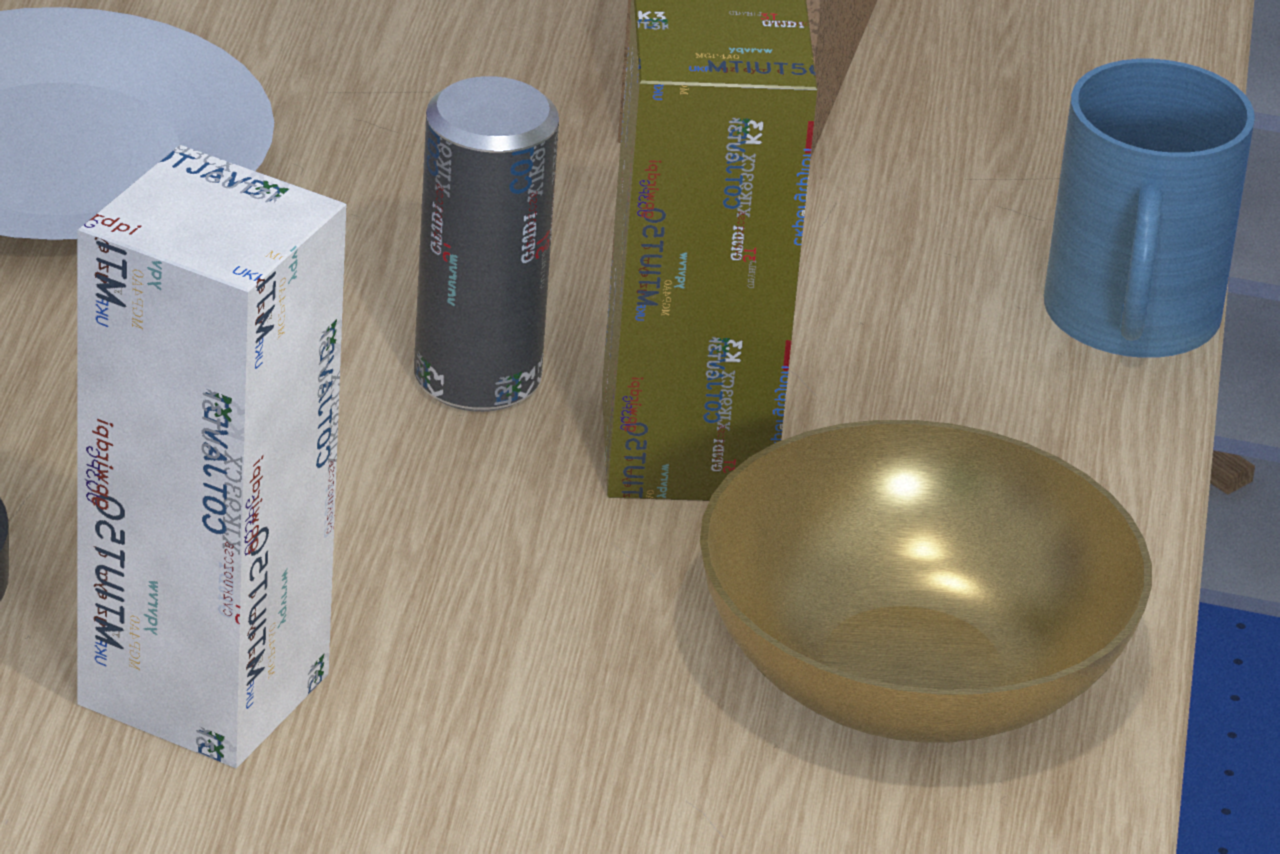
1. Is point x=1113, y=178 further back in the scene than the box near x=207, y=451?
yes
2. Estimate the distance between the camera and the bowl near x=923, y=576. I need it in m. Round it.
1.9 m
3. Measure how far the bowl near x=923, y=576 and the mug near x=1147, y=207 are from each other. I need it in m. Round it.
0.2 m
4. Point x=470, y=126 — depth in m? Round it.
2.0 m
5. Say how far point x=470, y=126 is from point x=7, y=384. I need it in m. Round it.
0.2 m
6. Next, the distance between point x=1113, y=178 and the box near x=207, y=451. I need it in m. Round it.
0.5 m
